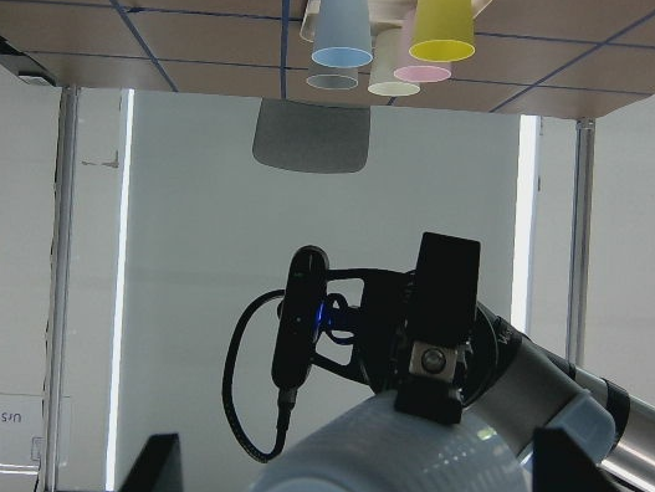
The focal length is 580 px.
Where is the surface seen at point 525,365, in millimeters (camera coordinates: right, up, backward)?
(146, -89, -434)

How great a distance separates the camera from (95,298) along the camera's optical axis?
7.945ft

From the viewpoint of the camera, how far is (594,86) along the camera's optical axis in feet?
3.583

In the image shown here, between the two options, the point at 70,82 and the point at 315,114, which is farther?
the point at 315,114

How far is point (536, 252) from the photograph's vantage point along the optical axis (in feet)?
8.431

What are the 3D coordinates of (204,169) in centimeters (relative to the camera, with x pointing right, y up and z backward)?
(-52.4, 32.6, -244.2)

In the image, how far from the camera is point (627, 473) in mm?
536

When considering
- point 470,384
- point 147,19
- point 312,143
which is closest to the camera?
point 470,384

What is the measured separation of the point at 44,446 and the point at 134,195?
4.464 ft

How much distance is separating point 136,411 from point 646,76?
7.277ft

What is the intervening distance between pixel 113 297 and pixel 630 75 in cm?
207.6

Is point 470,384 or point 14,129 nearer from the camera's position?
point 470,384

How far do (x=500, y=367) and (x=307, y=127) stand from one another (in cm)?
168.6

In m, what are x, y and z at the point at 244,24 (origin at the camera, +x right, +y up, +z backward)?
(-0.124, 0.331, -0.852)

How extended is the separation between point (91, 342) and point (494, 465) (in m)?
2.459

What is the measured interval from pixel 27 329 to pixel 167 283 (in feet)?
1.987

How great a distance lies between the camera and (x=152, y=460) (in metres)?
0.130

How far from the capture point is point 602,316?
8.672 feet

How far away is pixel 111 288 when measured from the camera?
95.50 inches

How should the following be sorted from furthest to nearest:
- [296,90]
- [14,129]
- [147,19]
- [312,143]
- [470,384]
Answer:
[14,129]
[312,143]
[296,90]
[147,19]
[470,384]

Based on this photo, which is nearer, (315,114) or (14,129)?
(315,114)

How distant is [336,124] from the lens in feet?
6.714

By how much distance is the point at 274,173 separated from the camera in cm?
246.5
